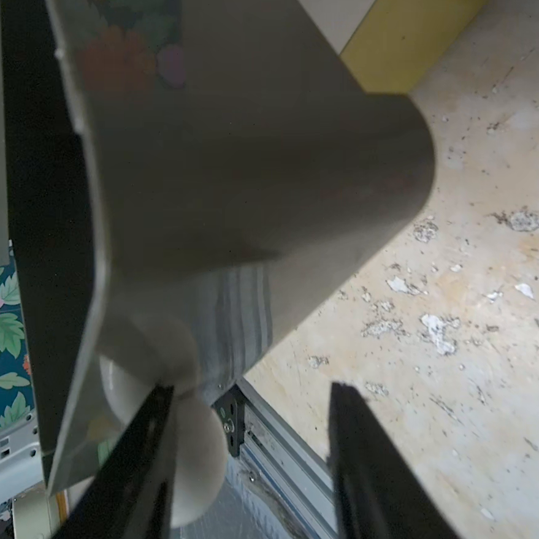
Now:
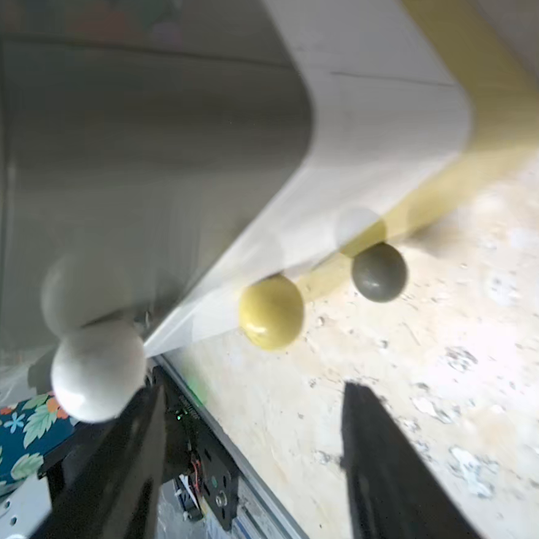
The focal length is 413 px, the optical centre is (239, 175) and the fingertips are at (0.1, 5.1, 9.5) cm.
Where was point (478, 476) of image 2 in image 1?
[444, 335]
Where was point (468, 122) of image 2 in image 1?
out of view
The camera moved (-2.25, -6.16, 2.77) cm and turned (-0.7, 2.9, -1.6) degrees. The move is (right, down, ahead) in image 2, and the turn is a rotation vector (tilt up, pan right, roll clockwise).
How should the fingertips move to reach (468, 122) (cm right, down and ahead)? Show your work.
Same point in image 1: out of view, so can't triangulate
Depth by eye ≈ 12.9 cm
Right of the camera ≈ 7.1 cm
Down from the camera ≈ -1.5 cm
Offset = (right, down, depth) - fingertips = (7.1, -1.5, 12.9) - (0.1, 5.1, 9.5) = (7.0, -6.6, 3.4) cm
Between the fingers? no
